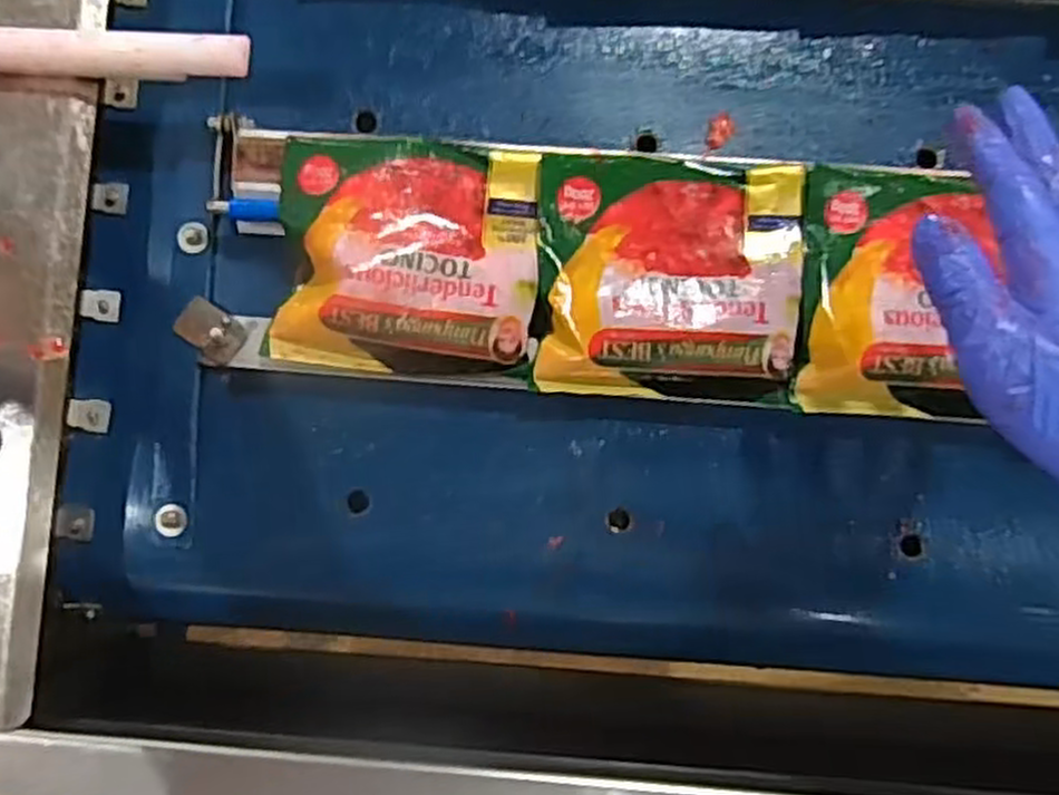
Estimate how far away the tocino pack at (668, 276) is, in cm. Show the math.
Edge pixels: (543, 276), (803, 276)
Physical size ≈ 14.0 cm
Size in pixels = 803 - 543 = 260 px
Focal length ≈ 870 px
Depth = focal length × physical size / size in pixels = 870 × 14.0 / 260 = 46.8 cm
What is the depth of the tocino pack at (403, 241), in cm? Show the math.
Edge pixels: (278, 214), (538, 214)
Physical size ≈ 14.4 cm
Size in pixels = 538 - 278 = 260 px
Depth = focal length × physical size / size in pixels = 870 × 14.4 / 260 = 48.2 cm
